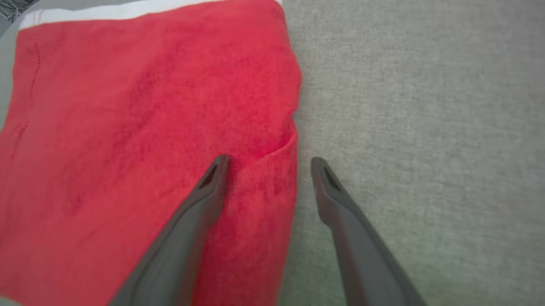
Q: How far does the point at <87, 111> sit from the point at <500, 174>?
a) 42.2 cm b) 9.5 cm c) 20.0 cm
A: c
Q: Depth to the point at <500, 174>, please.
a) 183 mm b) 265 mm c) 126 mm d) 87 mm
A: d
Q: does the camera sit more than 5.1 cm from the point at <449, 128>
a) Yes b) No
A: a
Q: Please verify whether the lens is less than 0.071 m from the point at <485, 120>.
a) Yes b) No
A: b
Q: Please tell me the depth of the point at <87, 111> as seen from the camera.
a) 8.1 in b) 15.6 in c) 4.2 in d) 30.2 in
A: c
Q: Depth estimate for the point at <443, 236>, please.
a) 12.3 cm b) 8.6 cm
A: b
